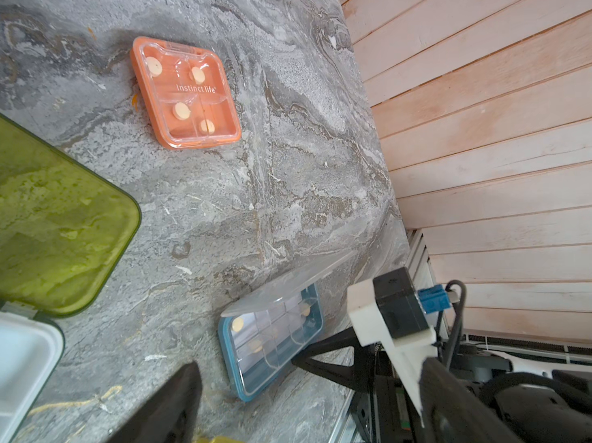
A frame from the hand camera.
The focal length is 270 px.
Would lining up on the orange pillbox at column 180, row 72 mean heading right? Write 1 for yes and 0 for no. 0
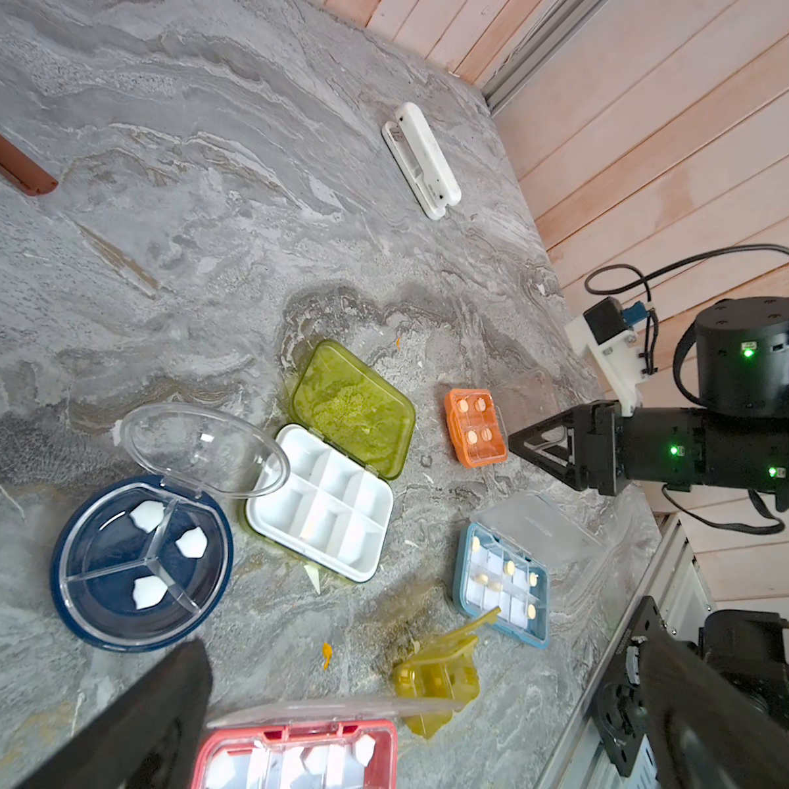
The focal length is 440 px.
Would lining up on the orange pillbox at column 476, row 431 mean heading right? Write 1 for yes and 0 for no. 1
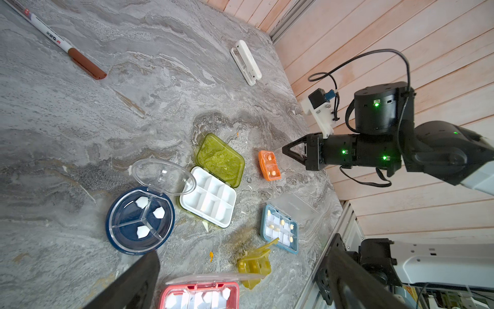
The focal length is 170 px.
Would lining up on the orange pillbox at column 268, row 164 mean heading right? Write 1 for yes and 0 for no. 1
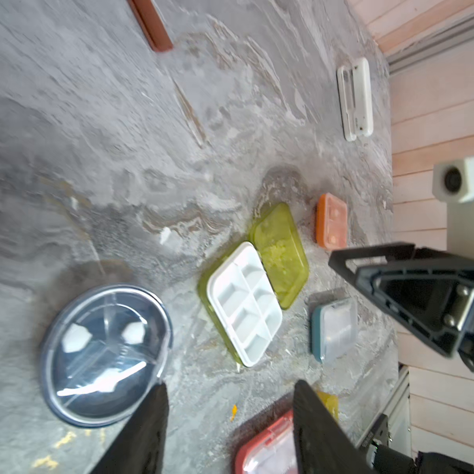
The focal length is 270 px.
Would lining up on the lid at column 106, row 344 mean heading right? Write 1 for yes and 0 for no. 0
